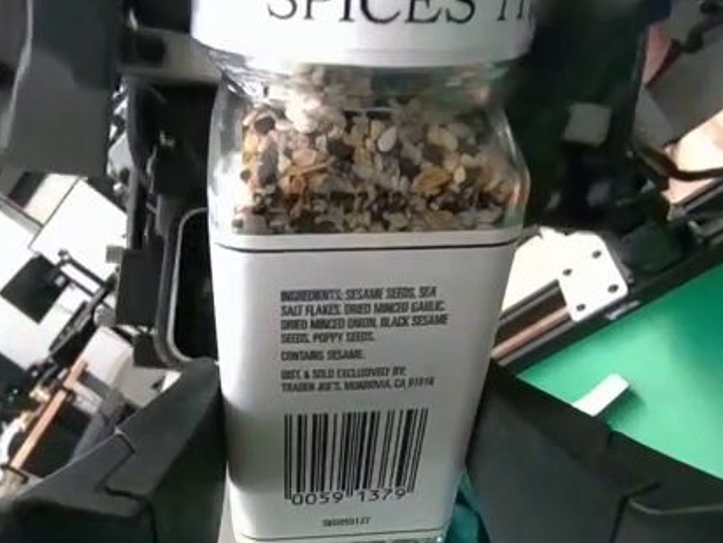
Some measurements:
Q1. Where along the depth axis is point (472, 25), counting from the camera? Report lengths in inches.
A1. 2.5

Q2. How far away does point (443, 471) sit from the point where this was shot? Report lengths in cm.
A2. 9.5

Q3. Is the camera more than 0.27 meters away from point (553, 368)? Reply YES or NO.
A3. YES

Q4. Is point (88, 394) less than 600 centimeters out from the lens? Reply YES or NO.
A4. YES

